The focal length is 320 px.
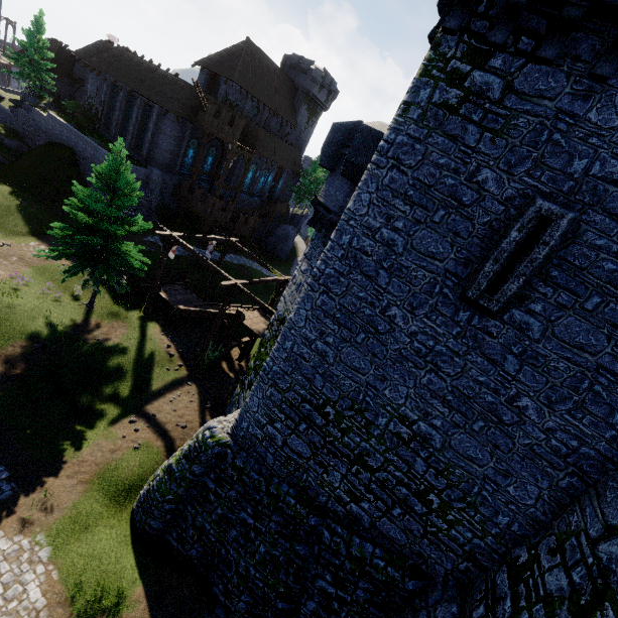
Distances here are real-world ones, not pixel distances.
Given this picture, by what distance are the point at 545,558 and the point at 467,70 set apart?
1040 centimetres

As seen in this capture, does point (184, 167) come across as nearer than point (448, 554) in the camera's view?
No

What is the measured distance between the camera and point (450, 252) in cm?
757

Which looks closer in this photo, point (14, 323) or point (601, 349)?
point (601, 349)

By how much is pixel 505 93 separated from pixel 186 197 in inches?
1384

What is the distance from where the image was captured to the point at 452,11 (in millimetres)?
6879

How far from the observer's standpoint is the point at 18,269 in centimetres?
2250

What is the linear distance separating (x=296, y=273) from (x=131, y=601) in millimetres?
13712

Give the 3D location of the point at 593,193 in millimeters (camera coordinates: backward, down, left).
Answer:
(-6306, -2221, -5465)

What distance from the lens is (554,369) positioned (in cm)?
693

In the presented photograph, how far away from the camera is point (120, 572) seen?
10.9 meters

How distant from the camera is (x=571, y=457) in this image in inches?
275

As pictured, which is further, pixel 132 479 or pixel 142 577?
pixel 132 479

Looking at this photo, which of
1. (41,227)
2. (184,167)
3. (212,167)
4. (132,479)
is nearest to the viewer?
(132,479)

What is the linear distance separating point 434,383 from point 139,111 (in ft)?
135

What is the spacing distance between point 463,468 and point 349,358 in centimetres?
390

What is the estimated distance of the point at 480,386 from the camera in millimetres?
7634

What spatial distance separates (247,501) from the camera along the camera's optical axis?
1107 cm

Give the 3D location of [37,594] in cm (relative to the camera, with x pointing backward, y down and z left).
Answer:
(-970, 881, 837)

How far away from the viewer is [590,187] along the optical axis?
20.7 ft

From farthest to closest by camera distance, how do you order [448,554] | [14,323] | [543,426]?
[14,323], [448,554], [543,426]

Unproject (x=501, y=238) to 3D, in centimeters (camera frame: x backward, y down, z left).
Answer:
(-697, -150, -412)

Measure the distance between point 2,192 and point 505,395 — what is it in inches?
1669
